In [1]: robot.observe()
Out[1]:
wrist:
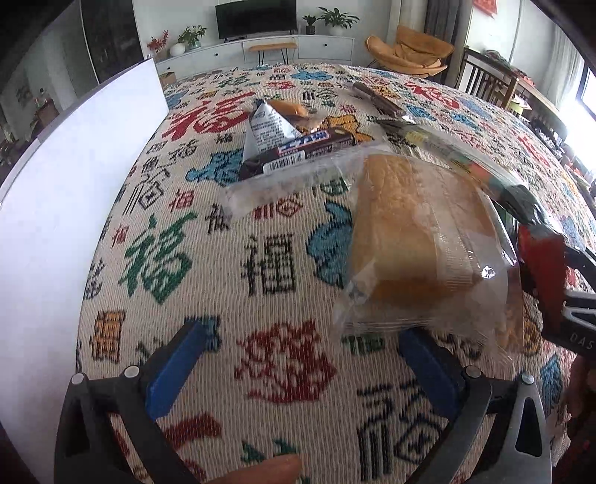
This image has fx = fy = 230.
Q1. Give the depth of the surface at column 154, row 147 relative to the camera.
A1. 20.2 centimetres.

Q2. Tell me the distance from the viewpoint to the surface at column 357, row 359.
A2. 10.2 centimetres.

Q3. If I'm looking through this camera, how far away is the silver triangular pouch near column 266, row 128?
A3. 15.2 centimetres.

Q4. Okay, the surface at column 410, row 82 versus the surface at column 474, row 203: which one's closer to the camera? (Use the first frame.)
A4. The surface at column 474, row 203.

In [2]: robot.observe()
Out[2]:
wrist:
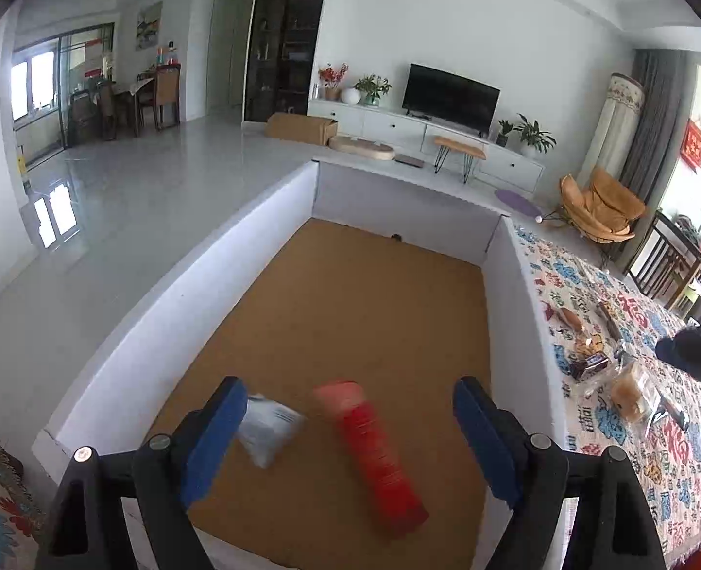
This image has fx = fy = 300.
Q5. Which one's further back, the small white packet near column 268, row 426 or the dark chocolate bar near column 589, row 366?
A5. The dark chocolate bar.

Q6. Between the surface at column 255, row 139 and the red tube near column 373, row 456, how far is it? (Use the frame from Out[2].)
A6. 295.7 centimetres.

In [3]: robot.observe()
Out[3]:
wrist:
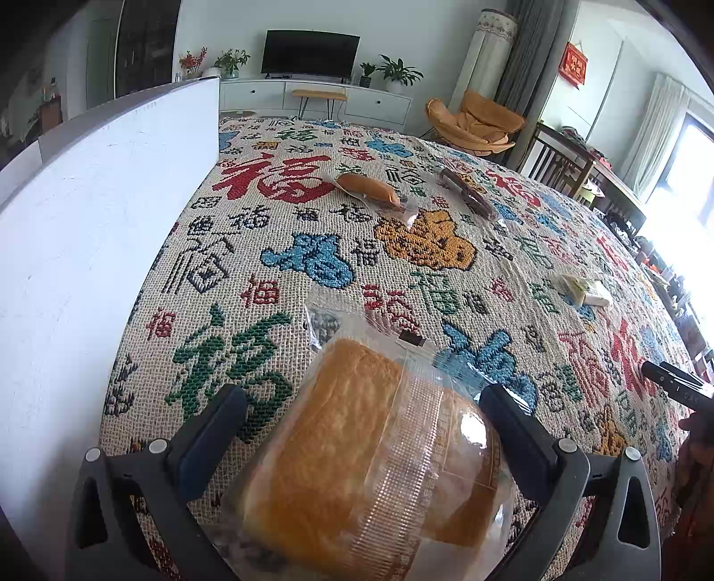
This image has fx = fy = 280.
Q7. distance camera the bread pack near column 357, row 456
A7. 7.0 centimetres.

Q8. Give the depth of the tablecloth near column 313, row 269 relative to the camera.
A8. 16.7 centimetres.

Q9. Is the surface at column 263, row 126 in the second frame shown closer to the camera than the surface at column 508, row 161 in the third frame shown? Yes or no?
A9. No.

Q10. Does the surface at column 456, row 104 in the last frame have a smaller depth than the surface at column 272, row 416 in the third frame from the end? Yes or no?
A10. No.

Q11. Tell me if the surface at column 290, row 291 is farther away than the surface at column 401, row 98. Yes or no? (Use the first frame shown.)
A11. No.

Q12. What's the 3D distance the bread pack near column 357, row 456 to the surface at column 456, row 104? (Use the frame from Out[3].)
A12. 286.7 centimetres.

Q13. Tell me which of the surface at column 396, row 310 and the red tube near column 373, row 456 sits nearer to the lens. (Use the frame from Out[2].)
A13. The red tube near column 373, row 456.

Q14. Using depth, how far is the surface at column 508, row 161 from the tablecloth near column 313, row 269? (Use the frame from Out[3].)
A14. 266.0 centimetres.

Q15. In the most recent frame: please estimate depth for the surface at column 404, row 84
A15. 194.8 centimetres.

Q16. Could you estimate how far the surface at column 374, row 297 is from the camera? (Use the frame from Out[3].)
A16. 16.3 centimetres.

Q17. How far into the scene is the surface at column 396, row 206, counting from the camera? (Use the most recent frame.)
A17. 22.5 centimetres.

